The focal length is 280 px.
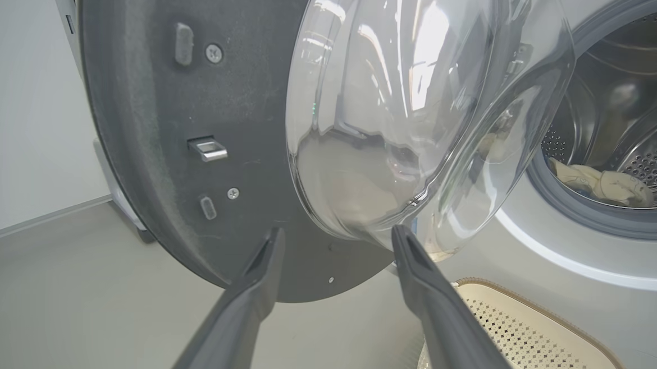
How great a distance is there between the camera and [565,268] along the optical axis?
406mm

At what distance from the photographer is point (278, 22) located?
0.351 ft

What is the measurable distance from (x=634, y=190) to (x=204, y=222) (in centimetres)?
60.7

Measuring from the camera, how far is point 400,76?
13.8 cm

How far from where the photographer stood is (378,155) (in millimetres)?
146

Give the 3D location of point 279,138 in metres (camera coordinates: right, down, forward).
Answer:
(-0.023, -0.022, 0.131)

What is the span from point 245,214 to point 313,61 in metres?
0.079

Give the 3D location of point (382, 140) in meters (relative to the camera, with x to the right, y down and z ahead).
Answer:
(0.028, -0.023, 0.142)

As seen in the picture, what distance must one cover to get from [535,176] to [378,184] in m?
0.374

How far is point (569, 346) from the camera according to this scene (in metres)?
0.406

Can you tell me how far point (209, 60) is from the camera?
3.87 inches

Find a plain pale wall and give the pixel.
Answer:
(23,101)

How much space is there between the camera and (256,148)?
125mm

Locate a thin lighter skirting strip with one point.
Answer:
(41, 220)

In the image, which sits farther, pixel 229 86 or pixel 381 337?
pixel 381 337

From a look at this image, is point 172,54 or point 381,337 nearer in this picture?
point 172,54

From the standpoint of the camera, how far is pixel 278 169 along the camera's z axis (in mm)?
138

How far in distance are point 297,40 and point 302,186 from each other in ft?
0.239

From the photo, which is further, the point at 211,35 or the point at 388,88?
the point at 388,88
